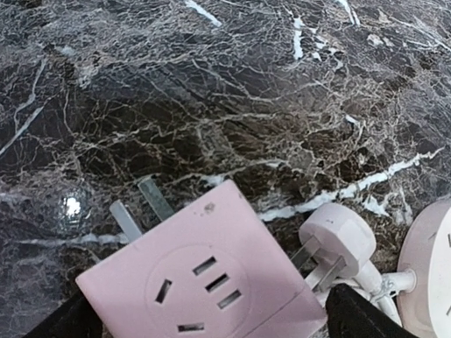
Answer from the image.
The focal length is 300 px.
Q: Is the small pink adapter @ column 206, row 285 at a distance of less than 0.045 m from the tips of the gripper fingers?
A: Yes.
